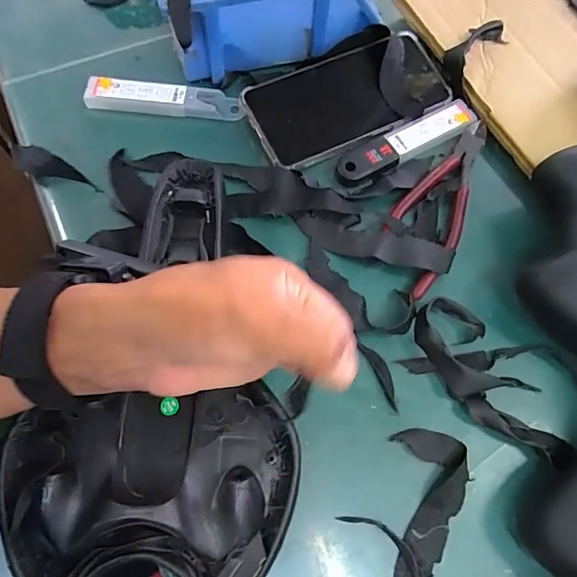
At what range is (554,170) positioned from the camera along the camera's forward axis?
31.8 cm

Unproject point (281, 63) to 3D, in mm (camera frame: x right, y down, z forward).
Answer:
(-6, -197, 394)

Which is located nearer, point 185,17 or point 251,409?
point 251,409

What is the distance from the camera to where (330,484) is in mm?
275

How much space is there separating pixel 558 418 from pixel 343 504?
0.498 feet

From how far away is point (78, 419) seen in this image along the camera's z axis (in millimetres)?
242

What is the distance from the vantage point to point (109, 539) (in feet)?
0.736

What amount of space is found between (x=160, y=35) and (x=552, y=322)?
397 millimetres

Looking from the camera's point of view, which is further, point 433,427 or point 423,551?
point 433,427

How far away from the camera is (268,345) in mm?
179

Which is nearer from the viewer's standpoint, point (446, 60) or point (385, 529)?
point (385, 529)

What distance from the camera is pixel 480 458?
282mm

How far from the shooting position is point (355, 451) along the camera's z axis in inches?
11.11

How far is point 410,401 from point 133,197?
24.7cm

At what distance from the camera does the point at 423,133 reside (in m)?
0.365

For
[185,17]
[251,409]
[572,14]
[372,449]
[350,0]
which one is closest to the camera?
[251,409]

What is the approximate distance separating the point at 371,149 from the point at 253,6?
13.8cm

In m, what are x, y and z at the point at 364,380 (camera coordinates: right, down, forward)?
(0.050, 0.061, 0.295)

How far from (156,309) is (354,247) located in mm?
180

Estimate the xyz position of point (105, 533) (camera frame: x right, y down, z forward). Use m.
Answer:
(-0.092, 0.122, 0.224)

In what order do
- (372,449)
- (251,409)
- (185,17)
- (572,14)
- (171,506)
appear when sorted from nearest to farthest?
1. (171,506)
2. (251,409)
3. (372,449)
4. (185,17)
5. (572,14)

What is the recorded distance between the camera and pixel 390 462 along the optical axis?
0.915 feet

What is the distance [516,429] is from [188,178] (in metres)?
0.272
